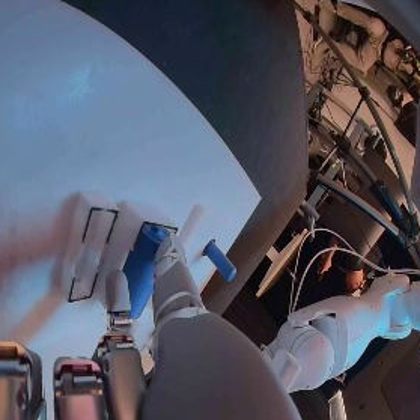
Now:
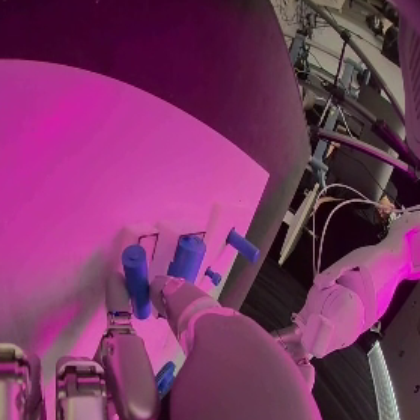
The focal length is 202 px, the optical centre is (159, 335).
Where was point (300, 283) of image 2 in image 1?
[273, 319]
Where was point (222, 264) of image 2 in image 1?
[196, 275]
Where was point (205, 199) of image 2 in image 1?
[185, 196]
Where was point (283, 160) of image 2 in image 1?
[278, 189]
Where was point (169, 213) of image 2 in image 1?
[139, 195]
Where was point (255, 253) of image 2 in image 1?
[232, 271]
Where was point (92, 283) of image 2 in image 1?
[33, 251]
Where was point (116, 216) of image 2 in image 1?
[72, 177]
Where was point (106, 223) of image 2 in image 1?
[57, 182]
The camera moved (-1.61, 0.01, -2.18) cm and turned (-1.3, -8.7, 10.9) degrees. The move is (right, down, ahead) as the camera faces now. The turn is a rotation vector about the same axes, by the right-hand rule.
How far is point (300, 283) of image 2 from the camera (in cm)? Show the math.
Match in image 1: (273, 319)
Lens distortion: too large to triangulate
Estimated depth: about 210.4 cm
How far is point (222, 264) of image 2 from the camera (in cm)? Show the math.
Match in image 1: (196, 275)
Lens distortion: too large to triangulate
Estimated depth: about 27.9 cm
